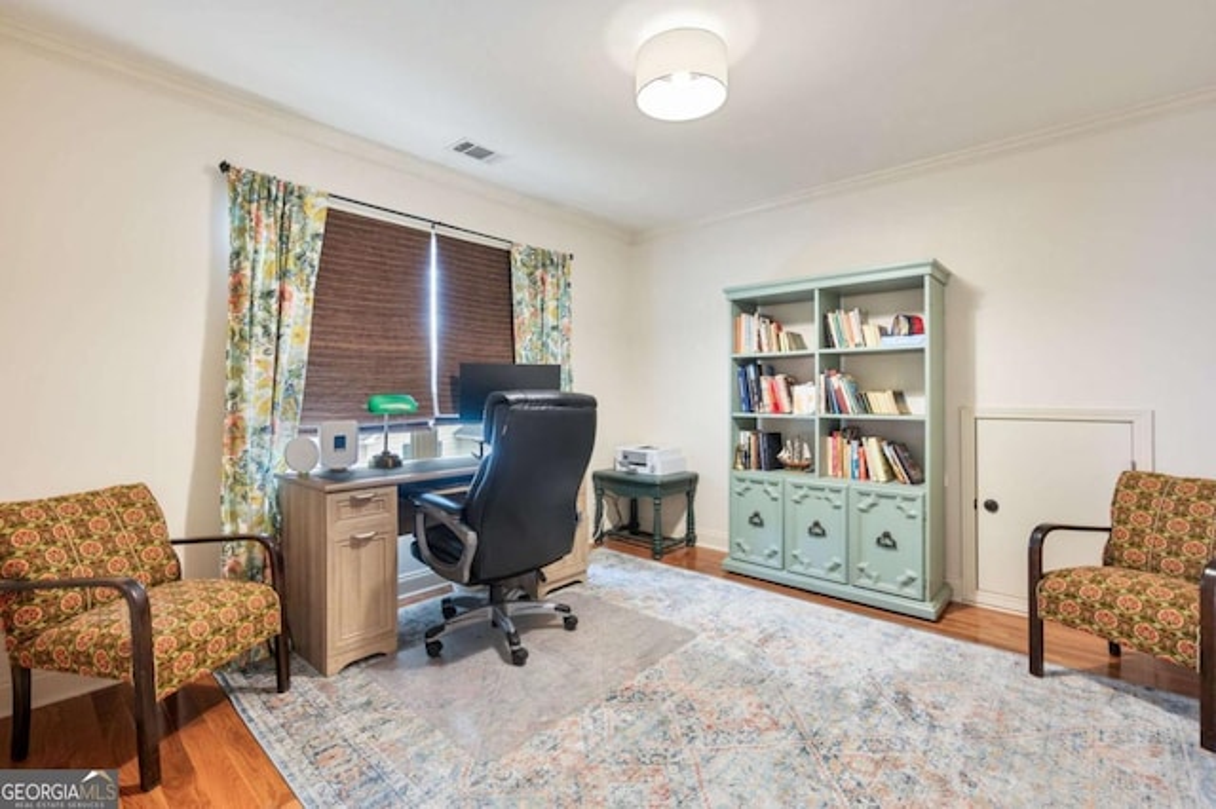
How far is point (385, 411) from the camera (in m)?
2.73
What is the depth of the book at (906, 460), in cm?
299.0
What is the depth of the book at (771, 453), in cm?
351.0
